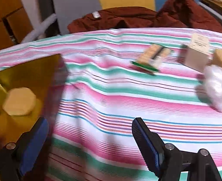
1. What's the distance to the dark red garment at (136, 19) from the camera position?
approximately 75.7 centimeters
2. What's the distance to the tray at (21, 71) from the camera position?
approximately 30.1 centimeters
3. What's the distance to the spot at pixel (25, 15) from the camera position?
approximately 105.5 centimeters
4. What's the distance to the spot at pixel (12, 7) from the camera position?
approximately 84.7 centimeters
